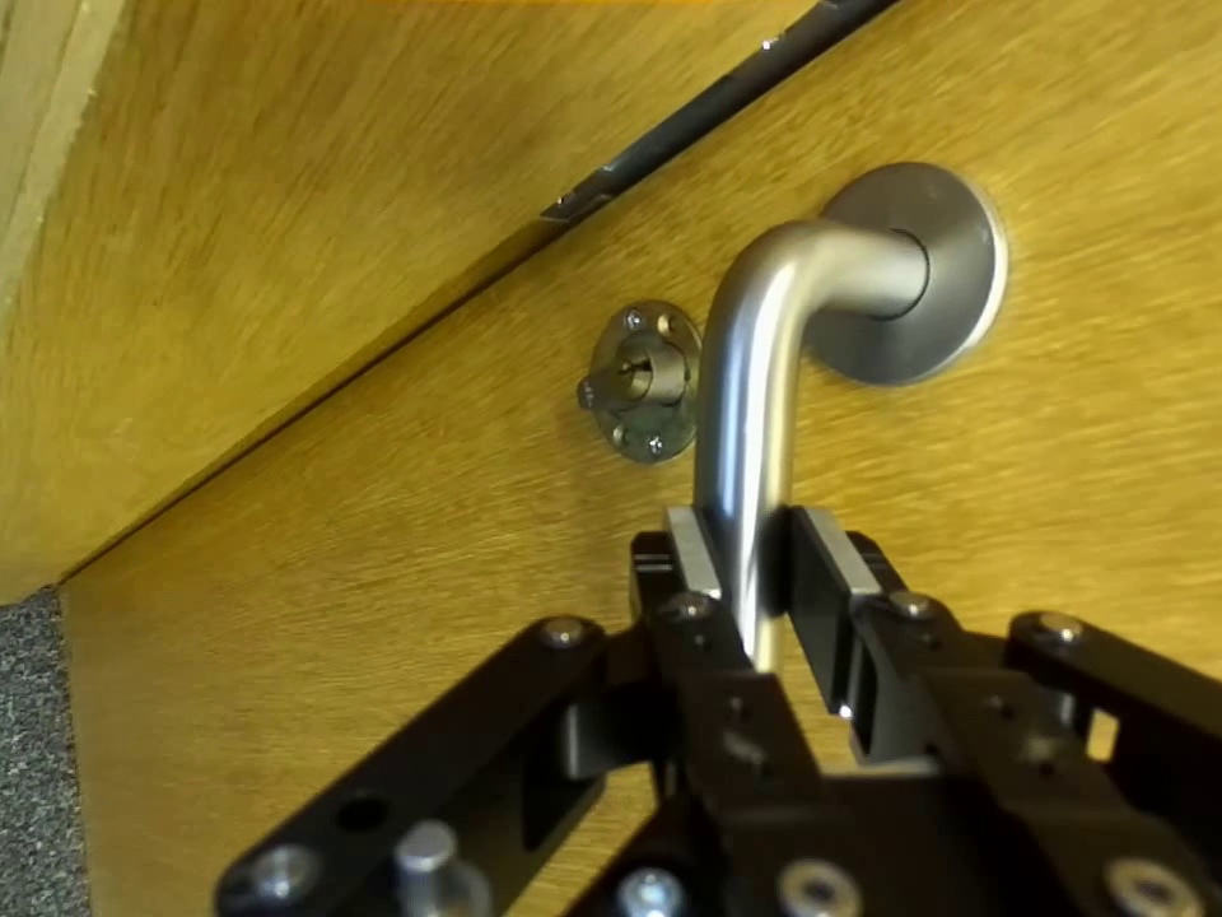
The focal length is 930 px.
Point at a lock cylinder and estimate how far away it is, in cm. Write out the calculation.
Position in the image: (647, 382)
Edge pixels: (633, 460), (643, 301)
Size in pixels = √((643 - 633)² + (460 - 301)²) = 159 px
Actual size ≈ 4.5 cm
Depth = focal length · actual size / size in pixels = 930 · 4.5 / 159 = 26.3 cm
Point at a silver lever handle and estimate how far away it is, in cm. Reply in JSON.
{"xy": [751, 382], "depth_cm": 16.3}
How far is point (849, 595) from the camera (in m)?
0.134
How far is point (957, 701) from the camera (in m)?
0.101
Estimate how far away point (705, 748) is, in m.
0.094
